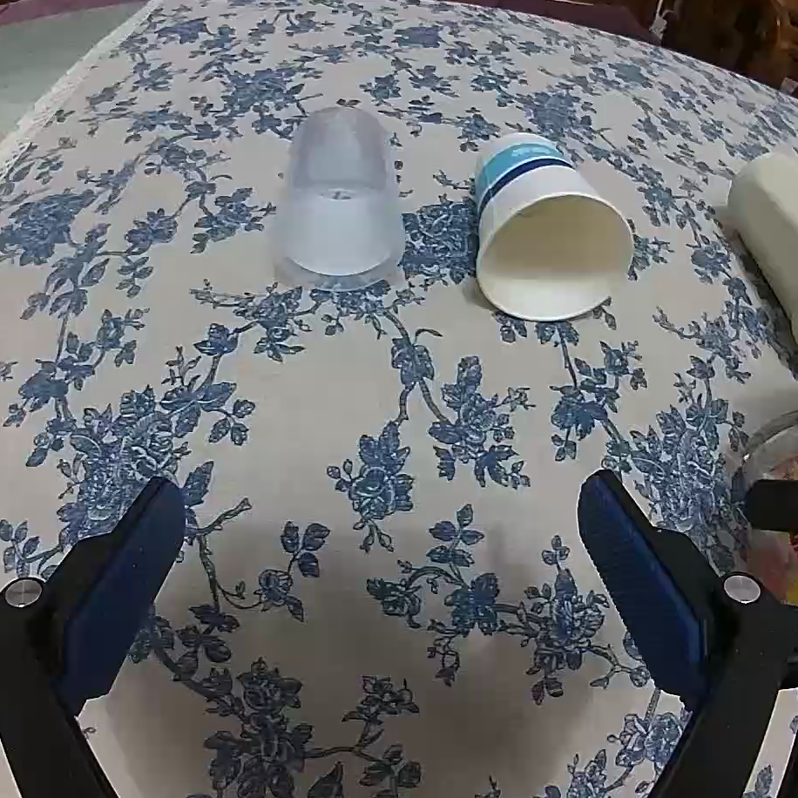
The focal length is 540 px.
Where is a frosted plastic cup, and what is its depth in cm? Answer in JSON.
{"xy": [338, 226], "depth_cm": 23.3}
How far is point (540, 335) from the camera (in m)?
0.24
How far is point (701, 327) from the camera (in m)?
0.26
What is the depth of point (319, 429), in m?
0.20
